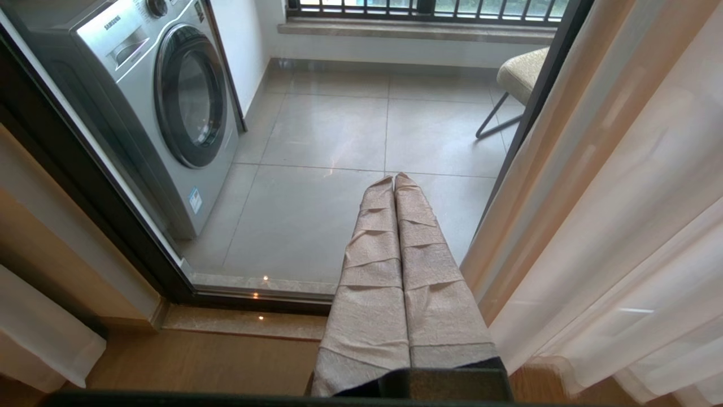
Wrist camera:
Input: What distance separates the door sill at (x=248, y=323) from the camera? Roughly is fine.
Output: 116cm
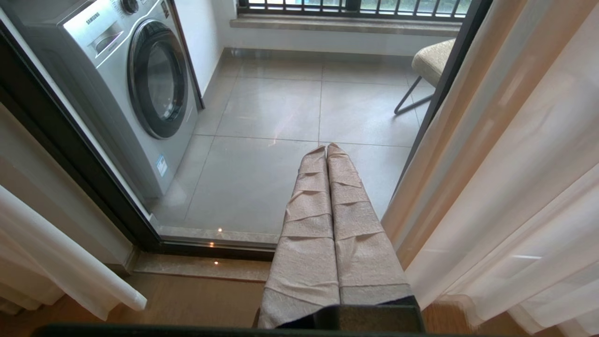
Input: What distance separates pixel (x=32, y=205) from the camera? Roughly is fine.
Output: 78cm
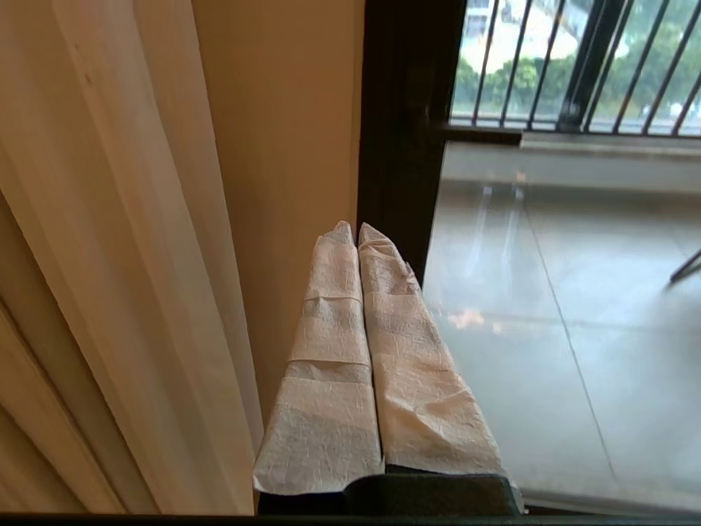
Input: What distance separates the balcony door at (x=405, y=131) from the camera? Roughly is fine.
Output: 55cm
